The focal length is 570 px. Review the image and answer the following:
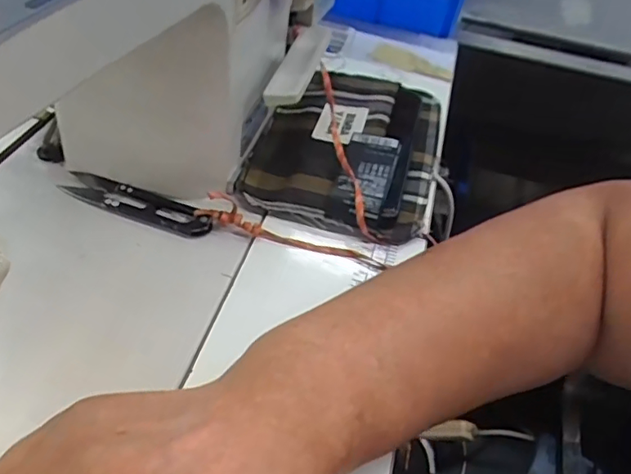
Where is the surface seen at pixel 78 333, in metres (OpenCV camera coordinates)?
(-0.126, 0.052, 0.305)

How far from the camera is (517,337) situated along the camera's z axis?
0.268 meters

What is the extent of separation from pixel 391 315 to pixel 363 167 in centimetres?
15.8

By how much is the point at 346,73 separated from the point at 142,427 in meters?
0.393

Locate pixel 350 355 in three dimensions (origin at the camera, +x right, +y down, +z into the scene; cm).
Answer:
(1.4, 4.8, 23.0)

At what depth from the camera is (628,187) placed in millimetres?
318

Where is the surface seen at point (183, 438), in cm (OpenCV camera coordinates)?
(-4.6, 7.0, 19.7)

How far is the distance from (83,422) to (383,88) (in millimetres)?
369

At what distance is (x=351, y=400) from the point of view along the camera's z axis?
0.726 ft

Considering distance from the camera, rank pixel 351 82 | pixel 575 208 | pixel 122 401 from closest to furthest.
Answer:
pixel 122 401 → pixel 575 208 → pixel 351 82

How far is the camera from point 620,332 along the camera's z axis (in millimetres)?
285

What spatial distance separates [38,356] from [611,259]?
293 millimetres

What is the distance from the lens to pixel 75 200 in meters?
0.360

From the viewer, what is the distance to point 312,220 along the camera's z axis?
37.1 cm

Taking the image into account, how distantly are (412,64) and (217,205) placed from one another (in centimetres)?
33.3

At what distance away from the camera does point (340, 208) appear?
0.372m

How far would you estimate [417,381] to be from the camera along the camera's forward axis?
0.239m

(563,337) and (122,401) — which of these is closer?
(122,401)

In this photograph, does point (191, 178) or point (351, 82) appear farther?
point (351, 82)

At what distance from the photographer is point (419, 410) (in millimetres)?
239

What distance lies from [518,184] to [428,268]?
108.8 centimetres

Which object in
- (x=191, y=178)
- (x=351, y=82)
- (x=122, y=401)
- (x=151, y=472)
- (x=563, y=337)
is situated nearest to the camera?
(x=151, y=472)

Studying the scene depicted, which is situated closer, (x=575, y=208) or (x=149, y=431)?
(x=149, y=431)
